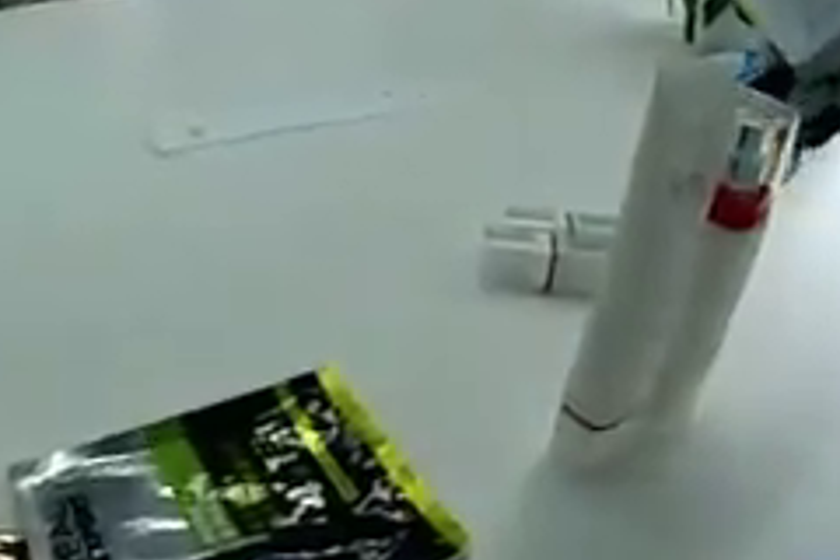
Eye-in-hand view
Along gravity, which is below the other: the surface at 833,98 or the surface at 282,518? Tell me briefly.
The one that's lower is the surface at 282,518.
